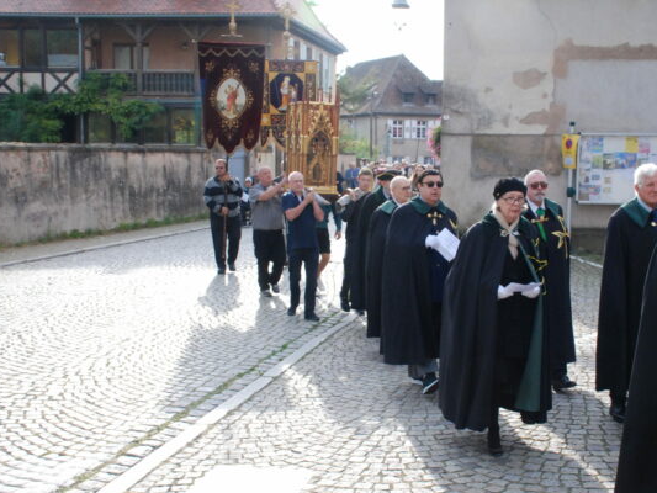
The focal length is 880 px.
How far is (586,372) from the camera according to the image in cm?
810

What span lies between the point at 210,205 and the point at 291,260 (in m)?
4.43

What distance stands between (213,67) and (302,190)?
6.04 meters

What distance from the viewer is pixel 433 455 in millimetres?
5829

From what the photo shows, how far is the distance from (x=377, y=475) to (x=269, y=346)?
397cm

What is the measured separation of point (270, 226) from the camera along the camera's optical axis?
12711mm

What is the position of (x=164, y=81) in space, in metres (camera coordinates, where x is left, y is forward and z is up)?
(6.76, 36.90, 6.80)

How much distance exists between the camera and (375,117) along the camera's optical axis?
70.8 m

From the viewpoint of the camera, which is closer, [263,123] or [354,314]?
[354,314]

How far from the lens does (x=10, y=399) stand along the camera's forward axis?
23.9ft

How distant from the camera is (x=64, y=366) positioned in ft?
27.6

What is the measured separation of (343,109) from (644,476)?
63362mm

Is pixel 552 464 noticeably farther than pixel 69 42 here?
No

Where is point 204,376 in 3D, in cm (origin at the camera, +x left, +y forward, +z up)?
(112, 807, -118)

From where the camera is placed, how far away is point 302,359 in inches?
345

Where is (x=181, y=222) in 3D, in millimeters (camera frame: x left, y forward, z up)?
(4544, 27704, 746)

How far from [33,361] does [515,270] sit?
196 inches

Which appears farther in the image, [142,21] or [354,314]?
[142,21]

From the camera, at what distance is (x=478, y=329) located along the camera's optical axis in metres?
5.81

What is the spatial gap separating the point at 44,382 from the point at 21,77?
32136 mm

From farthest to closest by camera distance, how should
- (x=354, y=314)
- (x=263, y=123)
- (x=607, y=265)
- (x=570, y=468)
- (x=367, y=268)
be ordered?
(x=263, y=123), (x=354, y=314), (x=367, y=268), (x=607, y=265), (x=570, y=468)

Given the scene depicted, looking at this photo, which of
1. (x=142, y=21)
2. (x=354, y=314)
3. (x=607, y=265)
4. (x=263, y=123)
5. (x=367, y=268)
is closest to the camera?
(x=607, y=265)

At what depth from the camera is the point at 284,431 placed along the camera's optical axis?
6.41 metres
